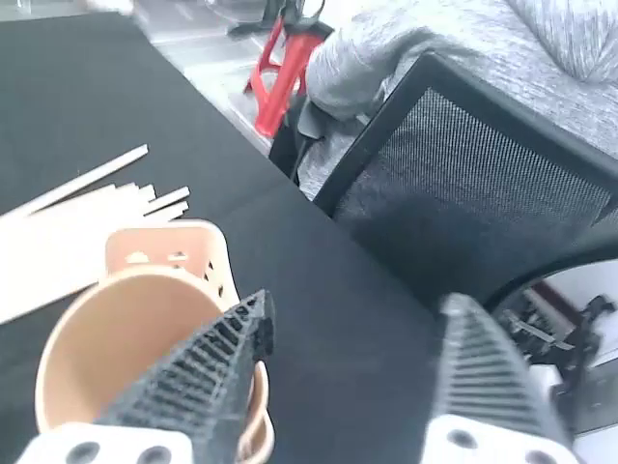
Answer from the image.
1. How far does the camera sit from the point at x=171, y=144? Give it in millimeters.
around 521 millimeters
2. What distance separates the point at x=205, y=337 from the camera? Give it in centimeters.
around 10.7 centimeters
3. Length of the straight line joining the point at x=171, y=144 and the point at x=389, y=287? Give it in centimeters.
around 30.7 centimeters
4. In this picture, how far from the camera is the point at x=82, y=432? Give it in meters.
around 0.075 meters
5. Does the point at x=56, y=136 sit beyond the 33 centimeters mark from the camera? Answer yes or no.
yes
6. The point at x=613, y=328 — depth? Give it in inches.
around 47.2 inches
